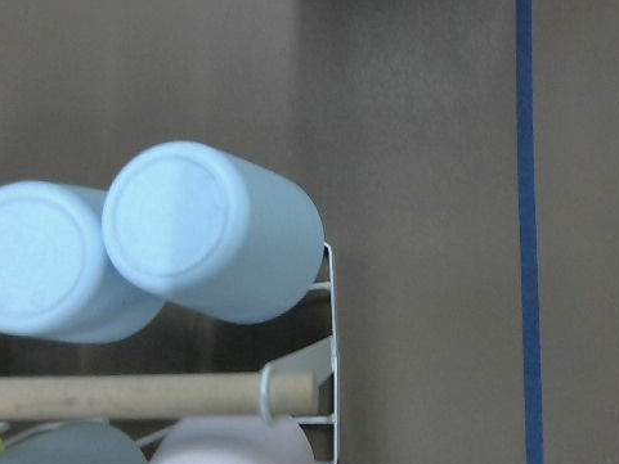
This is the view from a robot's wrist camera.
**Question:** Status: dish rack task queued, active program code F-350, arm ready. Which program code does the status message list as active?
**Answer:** The active program code is F-350.

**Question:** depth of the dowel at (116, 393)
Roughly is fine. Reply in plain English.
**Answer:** Relative to the camera, the dowel at (116, 393) sits at a depth of 0.20 meters.

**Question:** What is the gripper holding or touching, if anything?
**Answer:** Nothing that can be seen.

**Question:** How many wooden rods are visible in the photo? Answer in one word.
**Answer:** One

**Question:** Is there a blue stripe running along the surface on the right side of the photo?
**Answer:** Yes, there is.

